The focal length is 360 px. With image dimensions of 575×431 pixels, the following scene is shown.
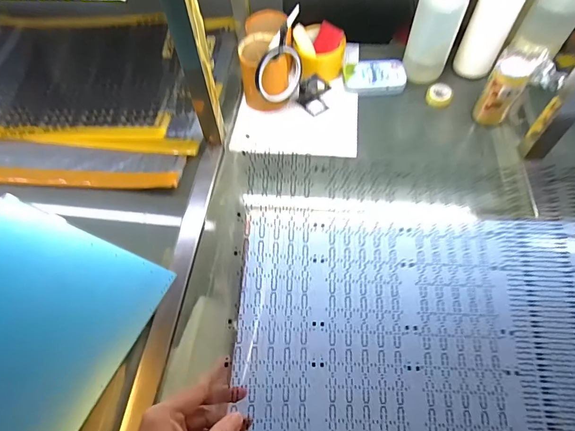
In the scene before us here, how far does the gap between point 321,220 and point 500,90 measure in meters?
0.39

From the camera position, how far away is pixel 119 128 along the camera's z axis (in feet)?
2.13

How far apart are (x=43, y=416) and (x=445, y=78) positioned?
3.260ft

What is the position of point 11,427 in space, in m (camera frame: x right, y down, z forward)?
(-0.489, 0.375, 0.620)

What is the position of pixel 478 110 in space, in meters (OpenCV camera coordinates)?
(0.322, -0.179, 0.632)

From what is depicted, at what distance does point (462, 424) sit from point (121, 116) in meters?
0.69

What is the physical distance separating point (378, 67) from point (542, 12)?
0.26 meters

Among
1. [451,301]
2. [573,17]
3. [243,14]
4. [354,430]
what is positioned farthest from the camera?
[243,14]

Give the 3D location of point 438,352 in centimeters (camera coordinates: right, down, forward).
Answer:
(15.6, 14.2, 38.3)

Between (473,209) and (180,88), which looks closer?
(473,209)

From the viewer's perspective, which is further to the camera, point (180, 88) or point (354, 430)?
point (180, 88)

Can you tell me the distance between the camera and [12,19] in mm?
861

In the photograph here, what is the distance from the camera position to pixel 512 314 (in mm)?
397

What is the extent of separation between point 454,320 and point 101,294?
2.197 feet

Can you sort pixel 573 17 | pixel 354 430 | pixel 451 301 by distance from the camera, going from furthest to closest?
pixel 573 17 → pixel 451 301 → pixel 354 430

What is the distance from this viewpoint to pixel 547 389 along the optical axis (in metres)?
0.38

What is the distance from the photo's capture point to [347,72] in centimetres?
68.2

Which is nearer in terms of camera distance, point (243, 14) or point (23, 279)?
point (23, 279)

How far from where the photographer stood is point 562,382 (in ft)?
1.24

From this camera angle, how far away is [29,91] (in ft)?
2.35

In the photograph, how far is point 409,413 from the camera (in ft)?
1.20

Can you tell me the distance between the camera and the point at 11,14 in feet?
2.87

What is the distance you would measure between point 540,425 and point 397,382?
0.458 feet
